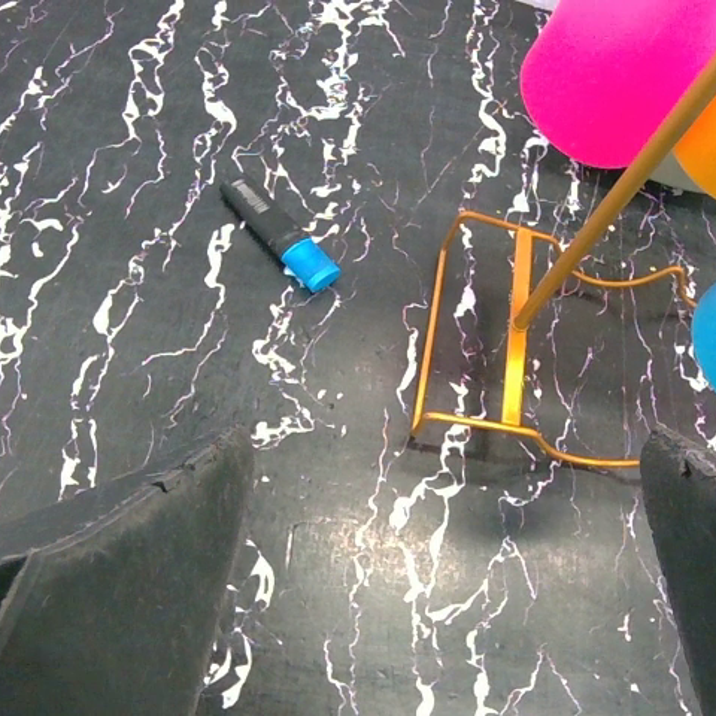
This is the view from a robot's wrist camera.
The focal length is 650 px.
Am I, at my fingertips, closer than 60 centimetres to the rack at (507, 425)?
yes
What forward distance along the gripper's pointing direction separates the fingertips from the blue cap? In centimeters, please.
25 centimetres
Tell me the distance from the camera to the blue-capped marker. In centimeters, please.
45 centimetres
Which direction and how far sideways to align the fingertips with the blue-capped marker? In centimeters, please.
left 13 centimetres
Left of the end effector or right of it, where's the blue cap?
left
